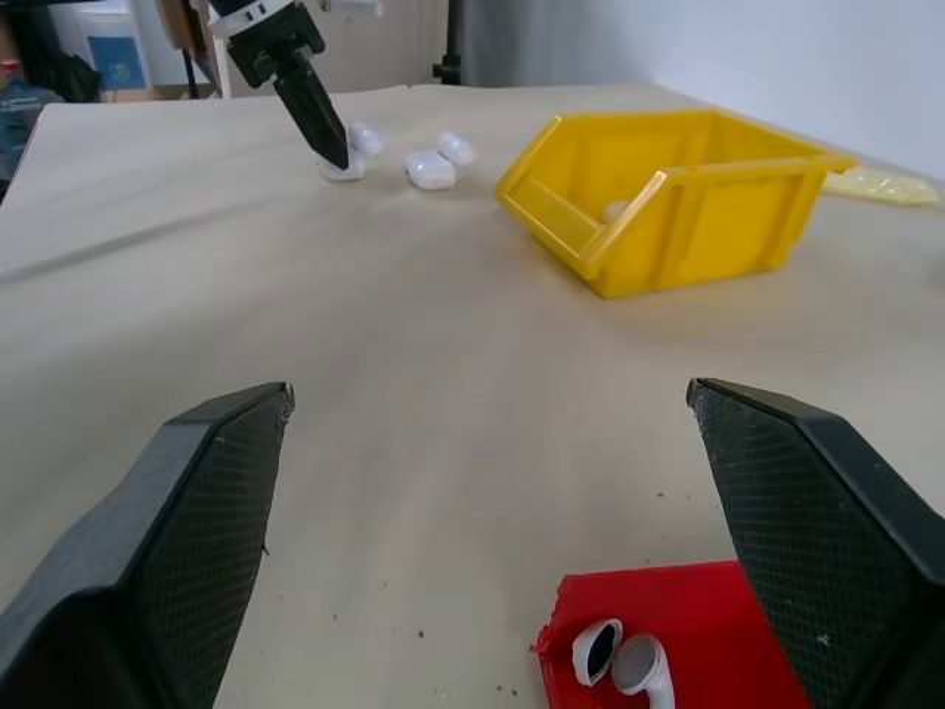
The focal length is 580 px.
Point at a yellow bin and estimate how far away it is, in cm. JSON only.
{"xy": [706, 192], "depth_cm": 32.7}
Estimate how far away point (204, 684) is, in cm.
6.7
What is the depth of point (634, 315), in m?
0.355
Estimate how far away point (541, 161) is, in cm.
40.9
